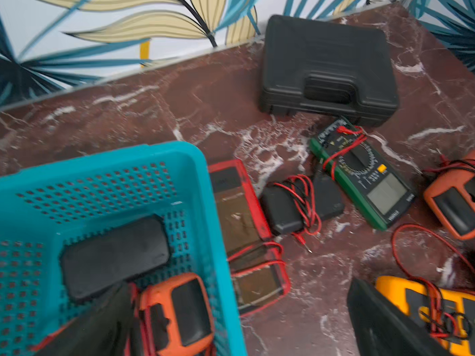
For the TCP to aim directly at the orange multimeter at (176, 314), the required in-plane correction is 7 cm left and 16 cm down.
Moving straight along its axis, the tool tip reaches the level of the orange multimeter at (176, 314) after 9 cm.
